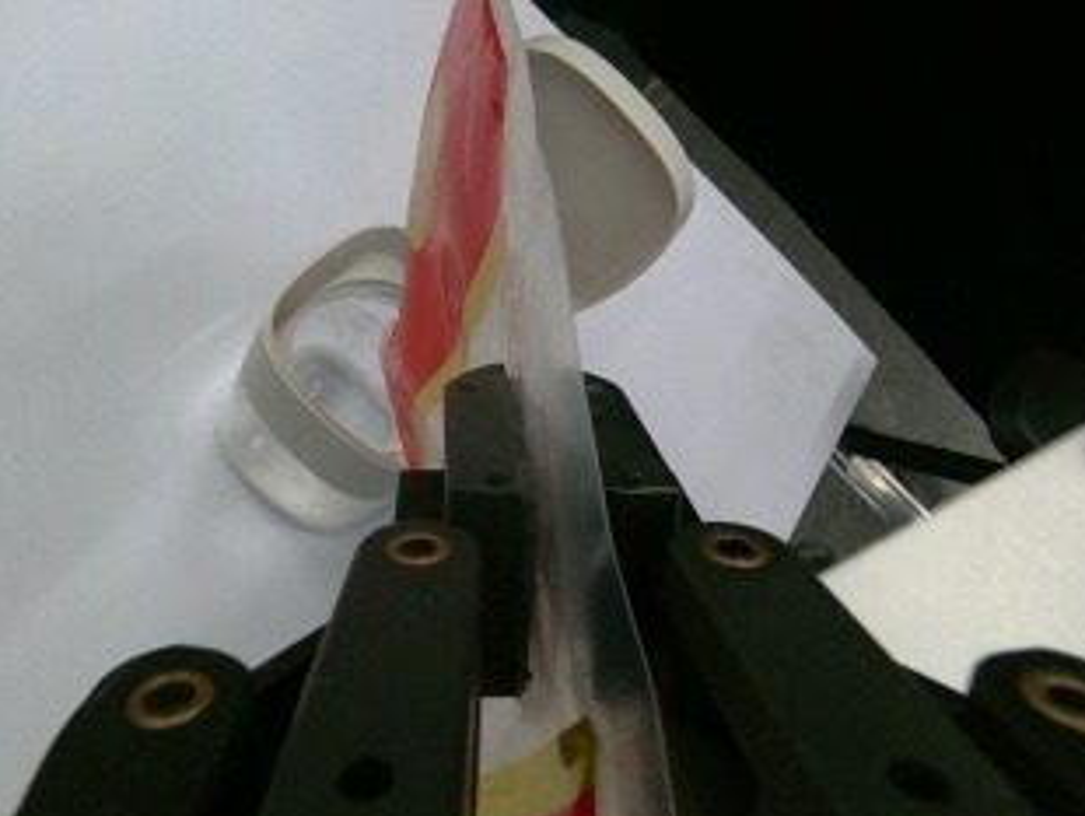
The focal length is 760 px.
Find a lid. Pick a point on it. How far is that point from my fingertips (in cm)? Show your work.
Where the fingertips would meet: at (519, 434), depth ~ 11.2 cm
Lid: at (617, 166), depth ~ 20.7 cm
Forward = object depth - fingertip depth = 20.7 - 11.2 = 9.5 cm
Right of the fingertips ~ 3.5 cm
Down from the fingertips ~ -7.1 cm
Straight-line distance = sqrt(forward**2 + right**2 + down**2) = sqrt(9.5**2 + 3.5**2 + (-7.1)**2) = 12.4 cm
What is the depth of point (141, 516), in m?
0.287
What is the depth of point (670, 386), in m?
0.411
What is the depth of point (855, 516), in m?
1.383
